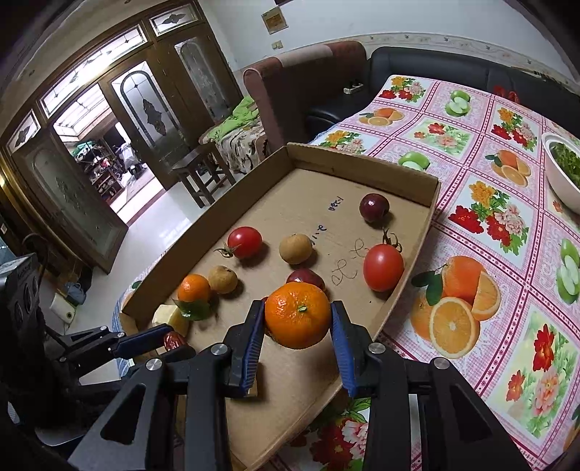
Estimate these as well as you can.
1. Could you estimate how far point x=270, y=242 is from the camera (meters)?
About 0.226 m.
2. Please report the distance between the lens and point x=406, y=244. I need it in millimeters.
About 182 mm from the camera.
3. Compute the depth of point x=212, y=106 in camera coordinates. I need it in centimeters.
About 245.9 cm from the camera.
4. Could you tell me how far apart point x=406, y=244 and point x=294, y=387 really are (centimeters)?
I'd say 15.0 cm.
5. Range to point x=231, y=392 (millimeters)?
The camera is 64 mm from point x=231, y=392.
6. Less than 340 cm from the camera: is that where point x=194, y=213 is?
yes
